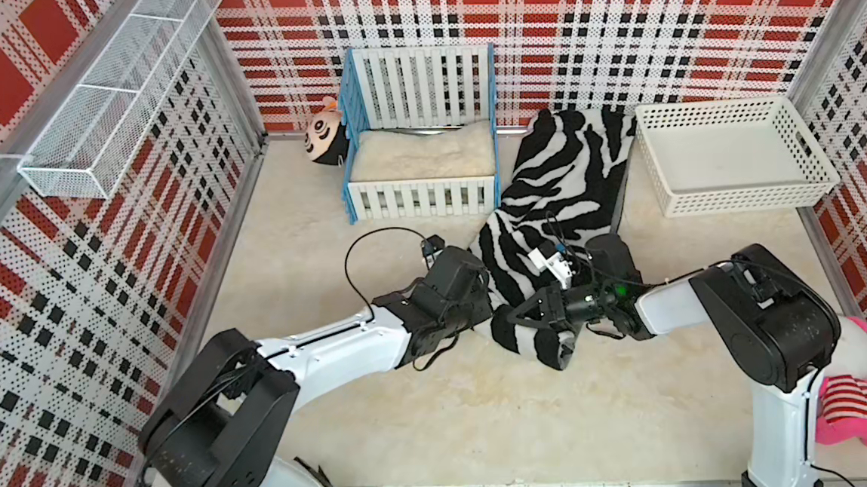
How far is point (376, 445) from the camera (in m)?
0.834
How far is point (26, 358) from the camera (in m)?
0.670
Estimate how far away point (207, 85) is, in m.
1.102
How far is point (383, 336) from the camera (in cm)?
59.5
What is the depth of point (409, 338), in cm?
62.5
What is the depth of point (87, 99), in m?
0.730
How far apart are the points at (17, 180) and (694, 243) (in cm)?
103.2
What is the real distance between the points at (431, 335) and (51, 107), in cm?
54.3
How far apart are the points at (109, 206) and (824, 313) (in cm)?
93.7
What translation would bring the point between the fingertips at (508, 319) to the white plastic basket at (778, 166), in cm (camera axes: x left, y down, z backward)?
-58.2, -26.0, -27.4
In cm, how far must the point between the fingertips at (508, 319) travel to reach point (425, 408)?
19.0
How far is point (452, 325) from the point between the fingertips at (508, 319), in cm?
19.7
